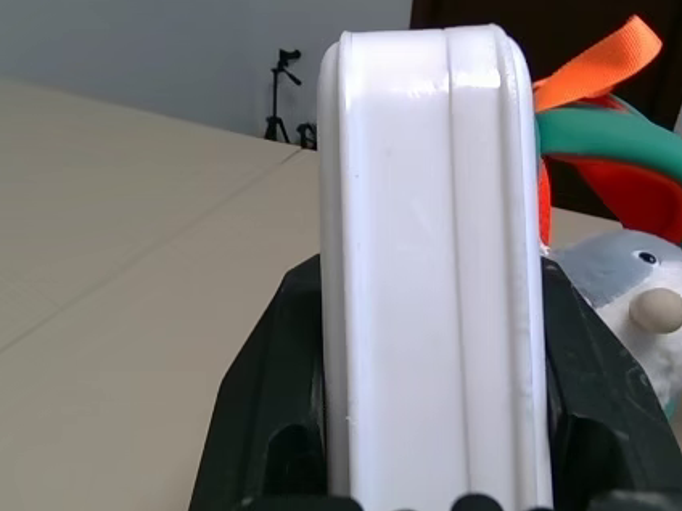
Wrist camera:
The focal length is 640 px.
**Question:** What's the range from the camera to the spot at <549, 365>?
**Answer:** 8.5 cm

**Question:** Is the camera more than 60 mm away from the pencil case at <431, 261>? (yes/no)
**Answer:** yes

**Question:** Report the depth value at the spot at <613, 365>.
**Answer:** 8.4 cm

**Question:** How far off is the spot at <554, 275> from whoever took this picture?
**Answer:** 10.3 cm

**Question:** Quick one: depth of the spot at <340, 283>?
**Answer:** 8.4 cm

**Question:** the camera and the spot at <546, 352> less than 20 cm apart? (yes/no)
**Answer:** yes

